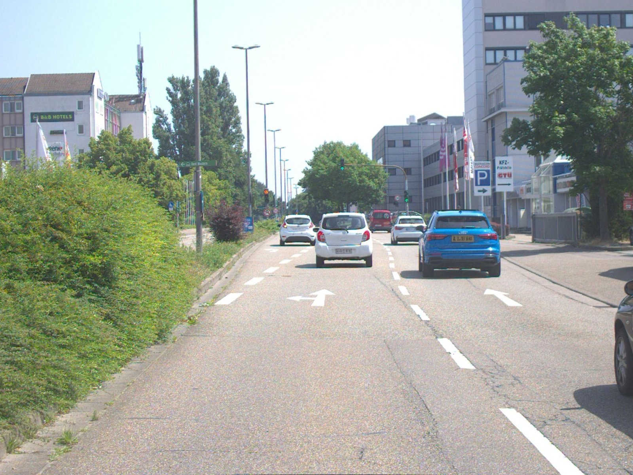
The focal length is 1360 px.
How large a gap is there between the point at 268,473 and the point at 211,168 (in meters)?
29.3

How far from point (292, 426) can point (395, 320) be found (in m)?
9.50

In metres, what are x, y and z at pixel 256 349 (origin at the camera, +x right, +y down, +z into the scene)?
(-0.67, 1.24, 15.11)

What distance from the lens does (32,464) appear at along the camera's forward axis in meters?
8.22

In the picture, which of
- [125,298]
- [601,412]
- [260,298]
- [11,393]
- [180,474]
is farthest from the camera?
[260,298]

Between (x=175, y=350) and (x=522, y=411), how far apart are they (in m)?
5.36

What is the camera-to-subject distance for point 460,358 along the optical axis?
14.4 meters

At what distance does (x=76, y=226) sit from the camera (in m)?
12.3

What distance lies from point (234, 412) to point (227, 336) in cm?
627

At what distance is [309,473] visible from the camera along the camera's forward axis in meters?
7.97

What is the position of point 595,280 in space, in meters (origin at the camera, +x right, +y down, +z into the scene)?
(5.81, 0.88, 28.17)

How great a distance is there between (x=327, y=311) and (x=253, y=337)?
450 centimetres

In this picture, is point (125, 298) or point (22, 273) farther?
point (125, 298)

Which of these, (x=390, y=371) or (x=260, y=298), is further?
(x=260, y=298)

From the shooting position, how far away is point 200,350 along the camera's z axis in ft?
49.4

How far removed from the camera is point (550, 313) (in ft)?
66.8

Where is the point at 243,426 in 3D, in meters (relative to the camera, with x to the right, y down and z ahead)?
(-0.52, 1.34, 9.71)

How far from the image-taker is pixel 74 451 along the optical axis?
863 cm

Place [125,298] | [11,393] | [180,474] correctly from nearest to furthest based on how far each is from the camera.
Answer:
[180,474] < [11,393] < [125,298]

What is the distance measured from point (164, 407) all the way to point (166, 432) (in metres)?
1.32

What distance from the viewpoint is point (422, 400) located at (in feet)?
36.3

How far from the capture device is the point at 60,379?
945cm

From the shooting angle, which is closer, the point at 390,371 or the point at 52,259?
the point at 52,259
